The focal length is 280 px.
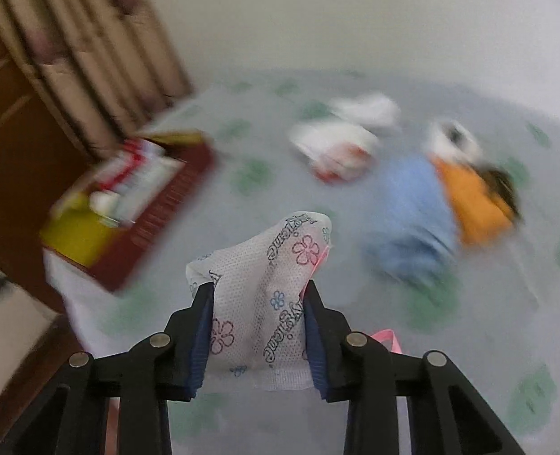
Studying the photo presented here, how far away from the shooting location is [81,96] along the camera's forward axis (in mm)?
590

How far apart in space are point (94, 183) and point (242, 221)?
0.267 m

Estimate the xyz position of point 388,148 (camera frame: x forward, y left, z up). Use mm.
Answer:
(306, -132, 93)

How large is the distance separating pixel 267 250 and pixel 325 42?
0.516 metres

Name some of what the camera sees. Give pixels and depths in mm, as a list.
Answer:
- tablecloth [248, 176]: 330 mm

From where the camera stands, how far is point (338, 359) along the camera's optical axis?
0.076 m

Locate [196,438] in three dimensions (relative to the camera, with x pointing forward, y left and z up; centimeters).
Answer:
(14.9, 5.6, -15.4)

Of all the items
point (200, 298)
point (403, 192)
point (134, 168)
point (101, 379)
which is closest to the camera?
point (101, 379)

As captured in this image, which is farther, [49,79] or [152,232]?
[49,79]

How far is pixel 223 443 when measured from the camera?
0.145 m

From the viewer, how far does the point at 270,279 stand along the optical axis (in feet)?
0.381

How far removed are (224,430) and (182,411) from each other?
0.119ft

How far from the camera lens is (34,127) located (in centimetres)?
60.7

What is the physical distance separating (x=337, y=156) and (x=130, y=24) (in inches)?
32.11

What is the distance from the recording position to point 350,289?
208 mm

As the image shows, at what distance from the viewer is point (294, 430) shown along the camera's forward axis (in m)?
0.147

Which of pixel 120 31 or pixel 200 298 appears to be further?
pixel 120 31

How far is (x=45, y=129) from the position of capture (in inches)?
25.29
